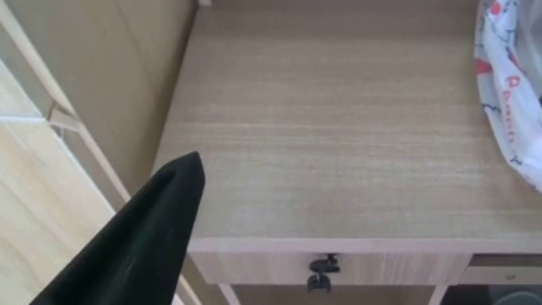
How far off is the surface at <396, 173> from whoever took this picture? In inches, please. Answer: Along the camera's viewing axis, the surface at <396, 173> is 17.7 in out.
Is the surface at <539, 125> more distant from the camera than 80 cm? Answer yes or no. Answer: No
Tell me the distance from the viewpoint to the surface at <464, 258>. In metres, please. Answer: From the lens, the surface at <464, 258> is about 0.463 m away.
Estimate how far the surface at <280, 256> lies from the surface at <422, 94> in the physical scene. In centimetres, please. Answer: The distance separating the surface at <422, 94> and the surface at <280, 256> is roughly 22.7 cm.
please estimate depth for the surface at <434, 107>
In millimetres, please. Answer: The estimated depth of the surface at <434, 107> from the camera is 496 mm.
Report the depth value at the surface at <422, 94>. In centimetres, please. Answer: The camera sees the surface at <422, 94> at a depth of 51.0 cm.
